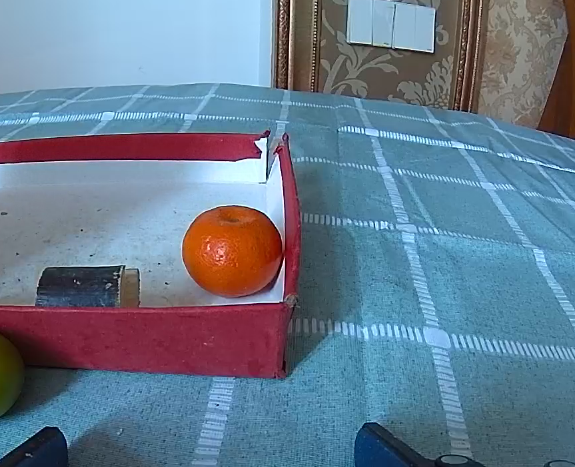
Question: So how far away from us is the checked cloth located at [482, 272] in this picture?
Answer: 10.6 inches.

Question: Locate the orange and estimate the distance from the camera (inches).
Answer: [232, 252], 8.3 inches

